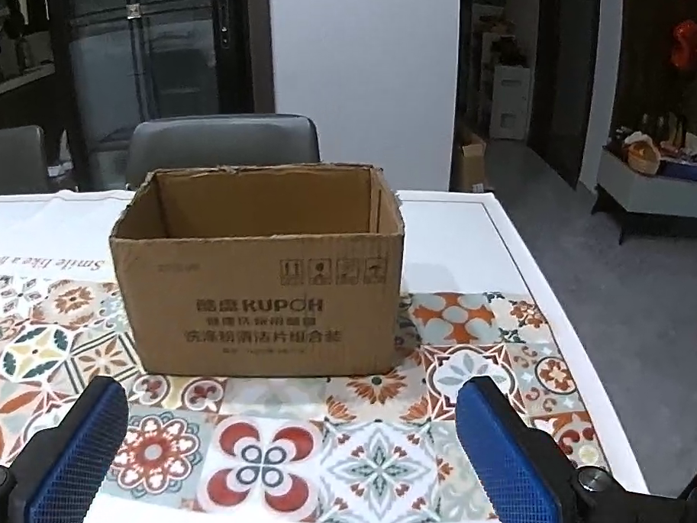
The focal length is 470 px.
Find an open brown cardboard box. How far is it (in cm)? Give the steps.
Position in the image: (266, 288)
Edge pixels: (114, 266), (401, 266)
Apparent size = 401 - 114 = 287 px
True size ≈ 23.2 cm
Distance from the camera = focal length × true size / apparent size = 470 × 23.2 / 287 = 38.0 cm
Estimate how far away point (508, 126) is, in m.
3.405
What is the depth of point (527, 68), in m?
3.135
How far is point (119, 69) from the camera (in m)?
1.614
